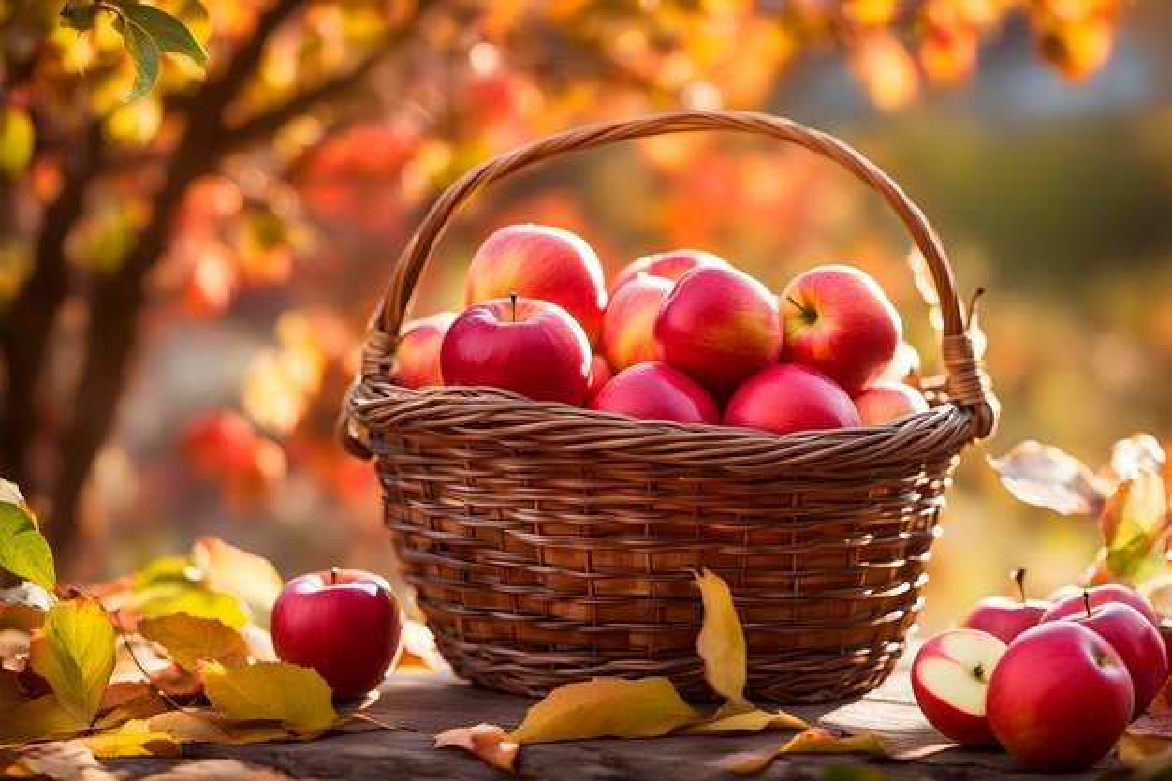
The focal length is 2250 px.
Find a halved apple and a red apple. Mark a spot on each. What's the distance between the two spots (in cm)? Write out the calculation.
Halved apple: pixel (957, 682), depth ≈ 113.2 cm
Red apple: pixel (1058, 697), depth ≈ 107.2 cm
Difference across the image ≈ 3.8 cm
Depth difference = 113.2 - 107.2 = 6.0 cm
Total distance = √(difference across the image² + depth difference²) = √(3.8² + 6.0²) = 7.1 cm
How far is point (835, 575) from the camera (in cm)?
120.2
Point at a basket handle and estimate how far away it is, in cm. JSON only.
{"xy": [684, 122], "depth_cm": 129.2}
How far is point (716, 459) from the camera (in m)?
1.14
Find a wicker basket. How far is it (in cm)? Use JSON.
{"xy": [661, 495], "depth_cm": 117.0}
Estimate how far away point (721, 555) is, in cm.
118.4
